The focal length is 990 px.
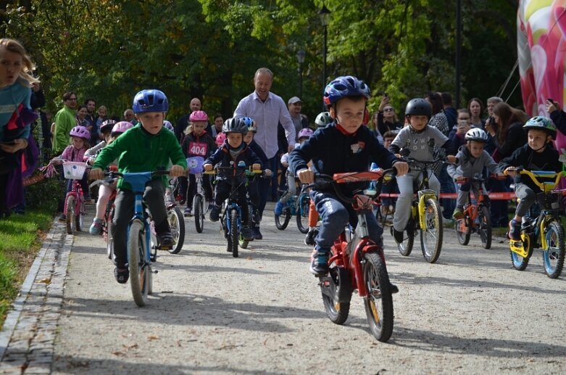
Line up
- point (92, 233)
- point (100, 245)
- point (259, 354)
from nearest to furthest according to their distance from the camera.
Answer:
1. point (259, 354)
2. point (92, 233)
3. point (100, 245)

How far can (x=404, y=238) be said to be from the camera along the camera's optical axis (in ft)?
39.5

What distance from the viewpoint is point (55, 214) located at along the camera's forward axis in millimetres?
16672

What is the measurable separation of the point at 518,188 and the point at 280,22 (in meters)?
21.9

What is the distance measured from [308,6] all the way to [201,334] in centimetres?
2205

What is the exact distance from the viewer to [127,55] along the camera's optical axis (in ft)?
121

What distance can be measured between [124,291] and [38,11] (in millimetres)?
10472

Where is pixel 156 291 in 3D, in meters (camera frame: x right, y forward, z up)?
(-1.11, 8.71, -0.91)

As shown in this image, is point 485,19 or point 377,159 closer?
point 377,159

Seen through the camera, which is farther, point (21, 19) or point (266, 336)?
point (21, 19)

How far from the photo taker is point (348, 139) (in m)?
7.45

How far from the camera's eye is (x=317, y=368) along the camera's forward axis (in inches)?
230

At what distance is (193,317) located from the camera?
24.5ft

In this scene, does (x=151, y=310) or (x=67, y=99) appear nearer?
(x=151, y=310)

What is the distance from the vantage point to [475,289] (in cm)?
927

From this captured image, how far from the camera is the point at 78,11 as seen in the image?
19.1m

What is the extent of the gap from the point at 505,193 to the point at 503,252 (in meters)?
0.95

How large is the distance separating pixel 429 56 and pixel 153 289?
28172 millimetres

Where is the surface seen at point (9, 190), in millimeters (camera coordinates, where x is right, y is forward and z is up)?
(-2048, 7445, -22)

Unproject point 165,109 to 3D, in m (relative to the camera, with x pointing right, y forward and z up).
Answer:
(-1.01, 8.52, 0.67)

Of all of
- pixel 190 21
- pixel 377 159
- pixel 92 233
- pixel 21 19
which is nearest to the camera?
pixel 377 159

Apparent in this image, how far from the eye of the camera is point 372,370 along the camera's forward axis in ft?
19.2

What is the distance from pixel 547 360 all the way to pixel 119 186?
12.5ft
